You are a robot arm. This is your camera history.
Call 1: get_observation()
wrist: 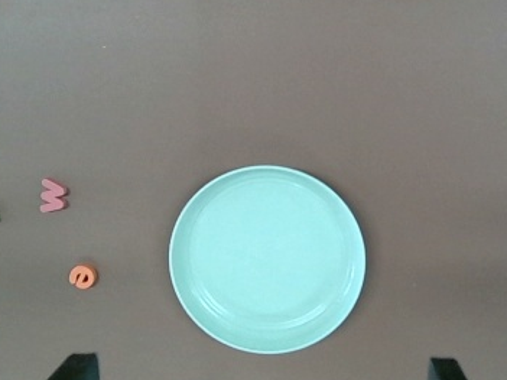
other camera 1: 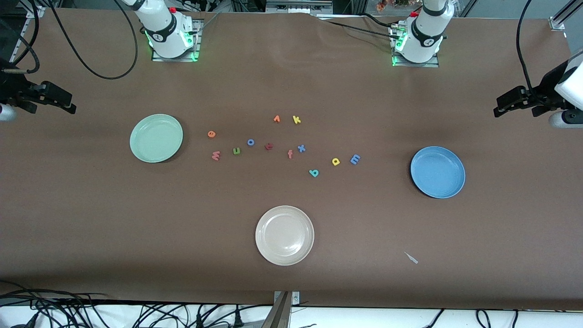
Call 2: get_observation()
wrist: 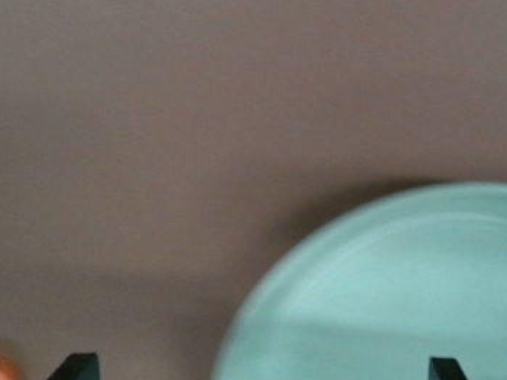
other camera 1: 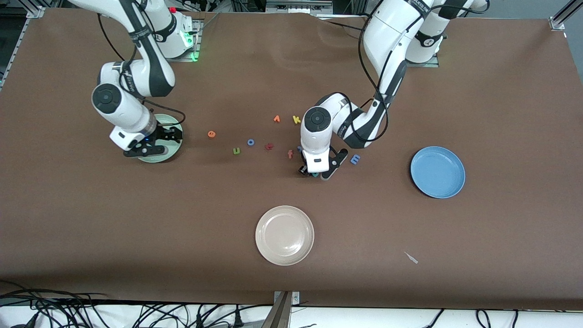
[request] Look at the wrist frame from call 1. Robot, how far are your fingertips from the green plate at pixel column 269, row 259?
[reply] 42.2 centimetres.
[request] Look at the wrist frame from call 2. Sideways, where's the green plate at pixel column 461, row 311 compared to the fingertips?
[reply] 7.5 centimetres to the right.
